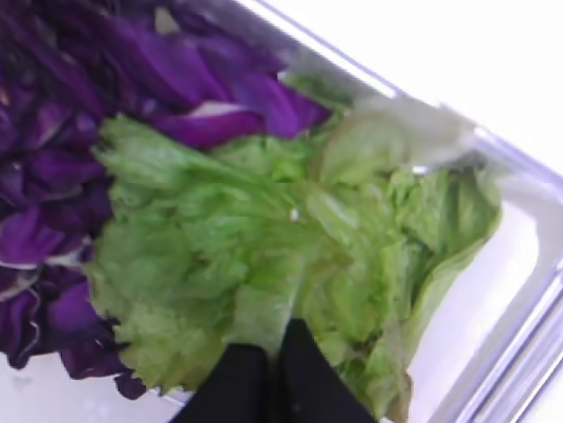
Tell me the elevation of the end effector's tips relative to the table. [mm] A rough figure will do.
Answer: Approximately 62 mm.
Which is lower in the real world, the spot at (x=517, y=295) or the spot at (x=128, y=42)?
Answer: The spot at (x=517, y=295).
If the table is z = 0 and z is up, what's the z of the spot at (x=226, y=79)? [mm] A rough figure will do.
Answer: Approximately 18 mm.
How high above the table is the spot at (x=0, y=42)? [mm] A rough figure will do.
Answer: Approximately 23 mm.
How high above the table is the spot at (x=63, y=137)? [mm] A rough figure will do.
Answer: Approximately 15 mm.
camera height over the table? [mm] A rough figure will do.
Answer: Approximately 169 mm.
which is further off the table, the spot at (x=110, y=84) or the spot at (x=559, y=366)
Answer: The spot at (x=110, y=84).
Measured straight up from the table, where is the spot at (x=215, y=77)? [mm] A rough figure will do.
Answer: Approximately 19 mm.
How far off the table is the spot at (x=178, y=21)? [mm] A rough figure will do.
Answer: Approximately 17 mm.
